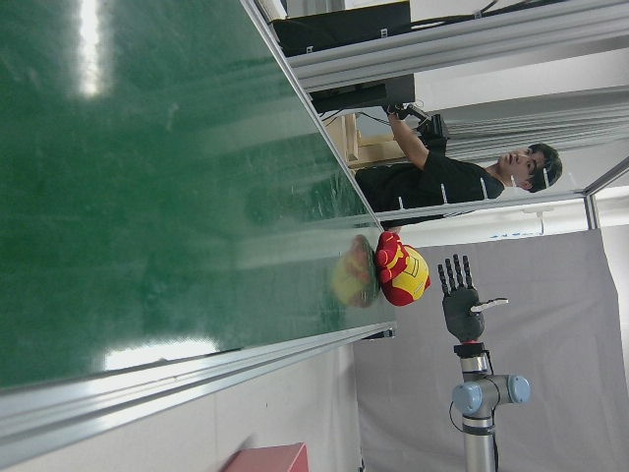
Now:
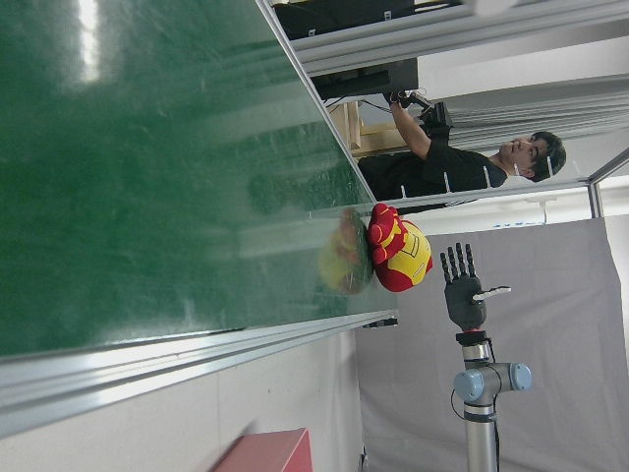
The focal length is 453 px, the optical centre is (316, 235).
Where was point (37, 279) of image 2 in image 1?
[39, 309]
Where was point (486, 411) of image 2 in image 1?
[485, 424]
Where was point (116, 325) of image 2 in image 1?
[115, 351]
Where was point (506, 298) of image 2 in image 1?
[504, 309]
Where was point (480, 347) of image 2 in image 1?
[478, 359]
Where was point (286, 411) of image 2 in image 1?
[284, 425]
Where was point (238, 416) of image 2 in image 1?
[235, 431]
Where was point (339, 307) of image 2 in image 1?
[338, 320]
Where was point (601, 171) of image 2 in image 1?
[597, 183]
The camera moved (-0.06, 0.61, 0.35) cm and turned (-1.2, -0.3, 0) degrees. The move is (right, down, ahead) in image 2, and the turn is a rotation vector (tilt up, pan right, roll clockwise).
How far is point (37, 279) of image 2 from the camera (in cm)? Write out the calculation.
In image 1: (39, 309)
Lens distortion: small
With the camera's turn undone = (39, 309) rotated by (1.2, 0.3, 0) degrees = (43, 299)
Disparity in y = 299 - 279 = 20 px
Pixels from centre = 299 - 235 = 64 px
Depth = (focal length × move down - pixels from centre × move ahead) / disparity = (453 × 0.61 - 64 × 0.35) / 20 = (276.33 - 22.4) / 20 = 253.93 / 20 = 12.7 cm
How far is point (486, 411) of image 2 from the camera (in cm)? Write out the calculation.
In image 1: (485, 424)
Lens distortion: small
With the camera's turn undone = (485, 424) rotated by (1.2, 0.3, 0) degrees = (486, 413)
Disparity in y = 413 - 411 = 2 px, too small to triangulate
Depth by eye ≈ 118.4 cm
